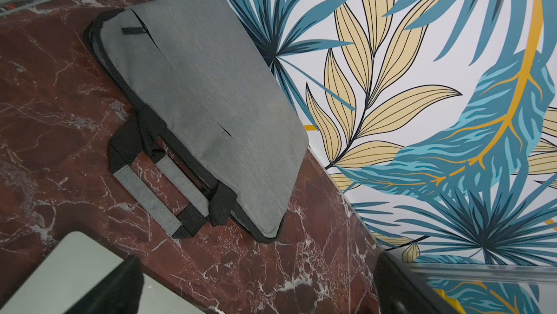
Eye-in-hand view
> How far should you strafe to line up with the grey laptop bag at 176,51?
0.127 meters left.
> How far forward, along the gripper's axis, is the grey laptop bag at 176,51 from the tips of the jaws?
Approx. 0.313 meters.
